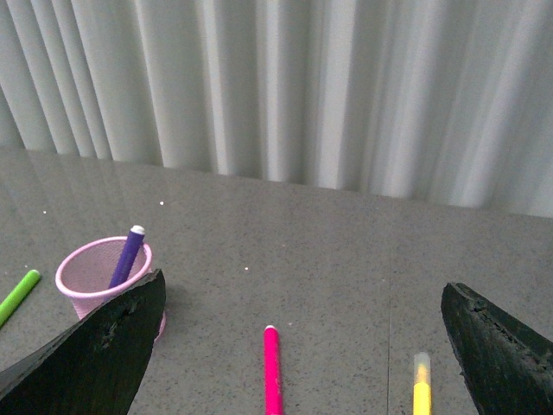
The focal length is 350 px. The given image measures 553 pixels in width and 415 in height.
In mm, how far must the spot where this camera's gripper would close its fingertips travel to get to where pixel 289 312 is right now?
324

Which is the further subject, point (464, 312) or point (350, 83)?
point (350, 83)

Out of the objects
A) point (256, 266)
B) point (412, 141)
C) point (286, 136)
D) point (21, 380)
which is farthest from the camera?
point (286, 136)

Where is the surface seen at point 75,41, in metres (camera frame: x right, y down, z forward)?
(-0.396, -0.337, 0.671)

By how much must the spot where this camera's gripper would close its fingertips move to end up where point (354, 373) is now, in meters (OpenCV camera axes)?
(0.070, 0.139, 0.242)

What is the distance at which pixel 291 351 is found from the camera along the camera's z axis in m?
0.363

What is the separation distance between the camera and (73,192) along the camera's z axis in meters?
0.672

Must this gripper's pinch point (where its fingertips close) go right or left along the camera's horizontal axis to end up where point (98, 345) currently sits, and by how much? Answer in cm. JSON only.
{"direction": "left", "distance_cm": 4.4}

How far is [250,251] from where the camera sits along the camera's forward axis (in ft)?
1.676

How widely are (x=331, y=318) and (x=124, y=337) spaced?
351 millimetres

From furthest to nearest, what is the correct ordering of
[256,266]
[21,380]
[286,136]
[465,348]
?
[286,136] > [256,266] > [465,348] > [21,380]

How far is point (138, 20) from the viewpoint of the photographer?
0.611 metres

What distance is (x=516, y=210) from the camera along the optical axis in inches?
24.40

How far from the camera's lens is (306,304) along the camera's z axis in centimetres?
42.0

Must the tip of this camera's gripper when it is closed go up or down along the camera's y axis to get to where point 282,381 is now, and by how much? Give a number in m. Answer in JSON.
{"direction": "down", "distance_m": 0.144}

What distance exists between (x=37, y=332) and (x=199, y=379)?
0.202 meters

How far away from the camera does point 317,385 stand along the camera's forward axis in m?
0.332

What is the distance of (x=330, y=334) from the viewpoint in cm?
38.3

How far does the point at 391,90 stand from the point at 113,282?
52.5 centimetres

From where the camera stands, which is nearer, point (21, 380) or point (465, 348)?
point (21, 380)

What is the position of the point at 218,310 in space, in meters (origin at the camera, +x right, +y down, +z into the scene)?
(-0.070, 0.119, 0.412)

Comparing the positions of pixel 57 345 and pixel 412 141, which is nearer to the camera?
pixel 57 345

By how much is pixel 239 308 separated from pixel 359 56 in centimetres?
44.0

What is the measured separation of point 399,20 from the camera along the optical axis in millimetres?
540

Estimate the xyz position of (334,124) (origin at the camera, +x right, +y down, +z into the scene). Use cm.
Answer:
(10.6, -15.8, 62.8)

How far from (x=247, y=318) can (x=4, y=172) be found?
0.698m

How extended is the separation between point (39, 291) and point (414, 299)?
1.568ft
